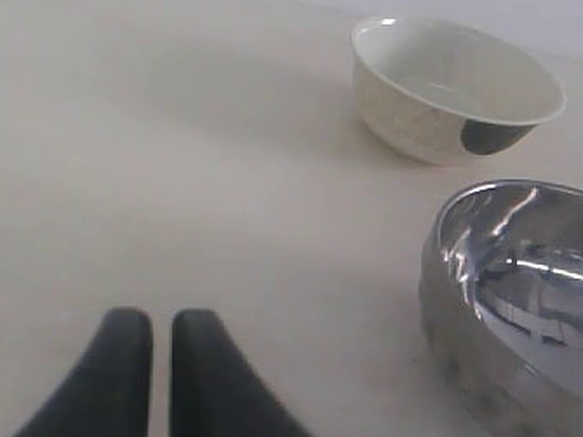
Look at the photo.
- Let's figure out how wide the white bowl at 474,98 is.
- 11.6 centimetres
